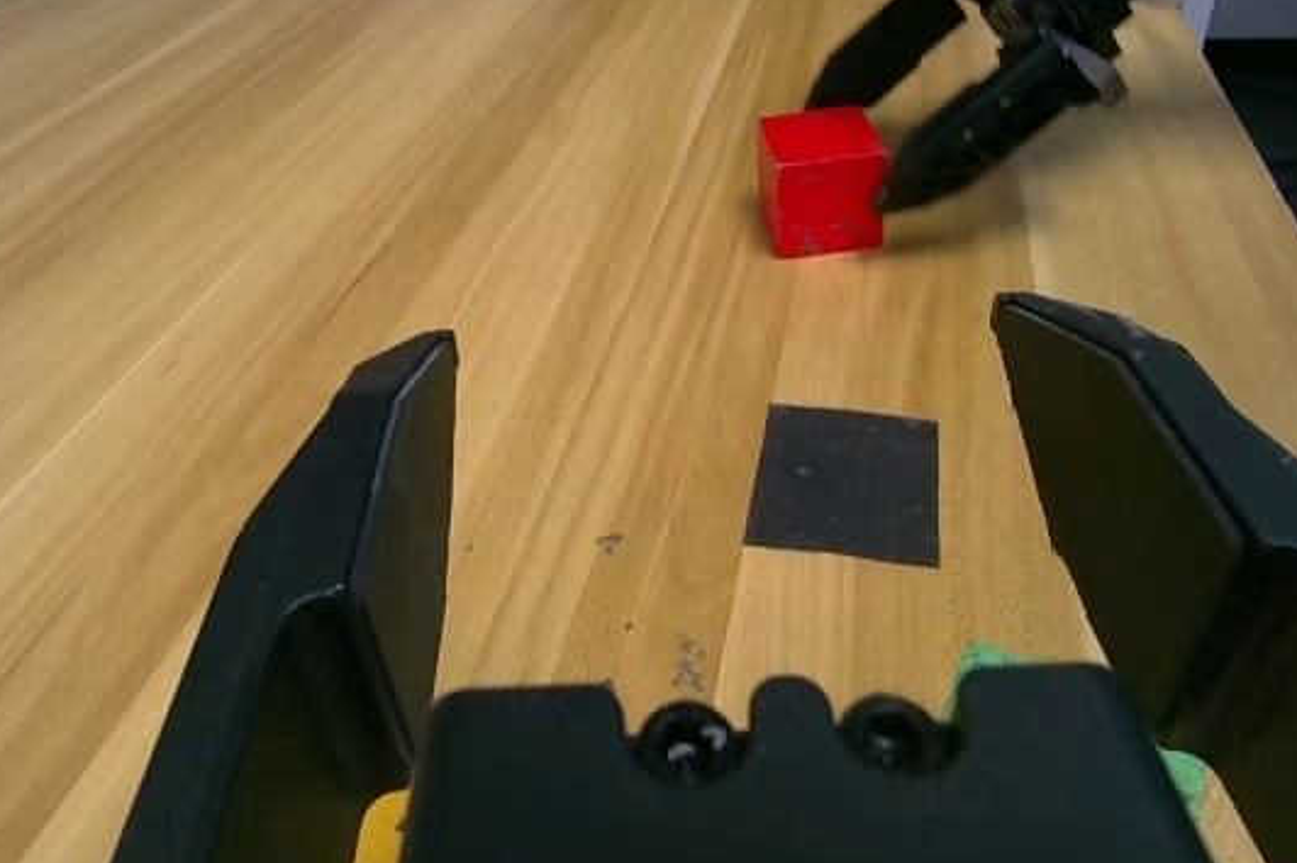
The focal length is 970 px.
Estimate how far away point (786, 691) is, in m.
0.062
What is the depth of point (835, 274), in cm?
34.7
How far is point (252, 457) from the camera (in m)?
0.298
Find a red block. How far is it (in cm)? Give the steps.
Location: (825, 181)
Edge pixels: (819, 111), (831, 252)
Size in the image = √((831 - 819)² + (252 - 111)²) = 142 px
True size ≈ 5.3 cm
Depth = focal length × true size / size in the image = 970 × 5.3 / 142 = 36.2 cm
